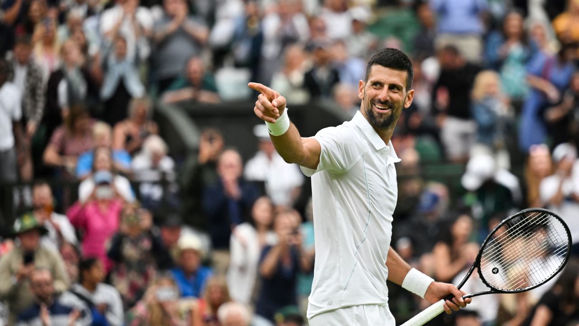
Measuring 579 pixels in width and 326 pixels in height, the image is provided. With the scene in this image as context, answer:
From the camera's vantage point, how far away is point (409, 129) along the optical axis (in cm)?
1391

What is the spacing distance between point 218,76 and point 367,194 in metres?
9.67

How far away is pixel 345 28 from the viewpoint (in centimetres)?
1572

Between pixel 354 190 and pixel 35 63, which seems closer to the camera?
pixel 354 190

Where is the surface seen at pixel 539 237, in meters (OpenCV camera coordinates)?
(1.61, 0.48, 7.04)

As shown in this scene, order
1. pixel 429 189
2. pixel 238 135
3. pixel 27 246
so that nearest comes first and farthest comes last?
pixel 27 246, pixel 429 189, pixel 238 135

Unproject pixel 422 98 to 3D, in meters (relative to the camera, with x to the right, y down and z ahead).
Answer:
(1.78, -0.86, 14.52)

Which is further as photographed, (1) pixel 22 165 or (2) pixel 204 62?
(2) pixel 204 62

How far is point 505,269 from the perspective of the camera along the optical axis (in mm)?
6699

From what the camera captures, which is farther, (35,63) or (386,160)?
(35,63)

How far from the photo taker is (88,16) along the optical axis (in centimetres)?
1347

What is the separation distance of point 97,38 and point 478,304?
5795 millimetres

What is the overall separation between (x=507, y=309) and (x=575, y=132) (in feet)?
11.3

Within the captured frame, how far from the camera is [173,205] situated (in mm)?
11922

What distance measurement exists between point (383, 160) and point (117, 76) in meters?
8.35

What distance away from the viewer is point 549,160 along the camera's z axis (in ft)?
39.5

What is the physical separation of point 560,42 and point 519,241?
299 inches

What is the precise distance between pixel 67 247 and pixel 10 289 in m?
0.98

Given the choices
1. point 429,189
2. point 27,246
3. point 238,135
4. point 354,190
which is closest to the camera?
point 354,190

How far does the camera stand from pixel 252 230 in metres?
11.4

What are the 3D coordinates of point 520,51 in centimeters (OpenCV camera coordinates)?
(317, -153, 1497)

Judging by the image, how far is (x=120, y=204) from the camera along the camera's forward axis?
444 inches

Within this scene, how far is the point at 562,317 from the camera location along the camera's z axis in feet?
31.5
